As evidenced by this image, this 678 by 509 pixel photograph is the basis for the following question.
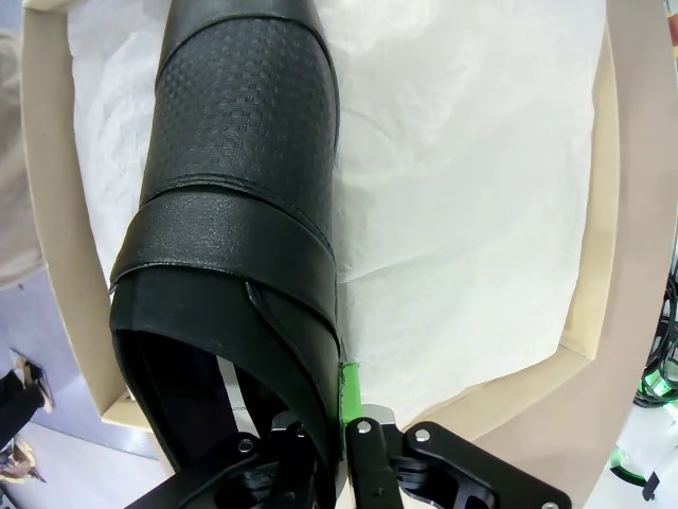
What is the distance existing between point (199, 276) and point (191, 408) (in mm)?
53

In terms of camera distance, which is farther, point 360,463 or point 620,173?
point 620,173

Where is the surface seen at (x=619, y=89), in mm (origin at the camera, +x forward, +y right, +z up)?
(201, 207, 127)

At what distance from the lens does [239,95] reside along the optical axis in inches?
3.89

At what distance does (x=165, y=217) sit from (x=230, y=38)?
6.0 cm

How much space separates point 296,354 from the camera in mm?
87

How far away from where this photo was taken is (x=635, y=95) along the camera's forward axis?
0.198 m

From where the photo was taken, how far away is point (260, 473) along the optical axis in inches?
3.50

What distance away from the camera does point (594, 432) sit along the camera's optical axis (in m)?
0.286

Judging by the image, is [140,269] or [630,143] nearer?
[140,269]

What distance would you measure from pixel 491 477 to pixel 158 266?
0.092m

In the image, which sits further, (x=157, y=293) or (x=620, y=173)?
(x=620, y=173)

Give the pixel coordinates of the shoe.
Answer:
[238,159]

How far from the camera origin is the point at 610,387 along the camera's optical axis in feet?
0.884

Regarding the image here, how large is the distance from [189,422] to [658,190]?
0.327m

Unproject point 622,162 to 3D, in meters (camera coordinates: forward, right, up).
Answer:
(0.218, 0.212, 0.076)

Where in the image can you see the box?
(48, 212)

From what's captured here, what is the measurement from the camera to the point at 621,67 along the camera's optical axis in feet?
0.637

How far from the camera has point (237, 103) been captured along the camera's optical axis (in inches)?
3.87
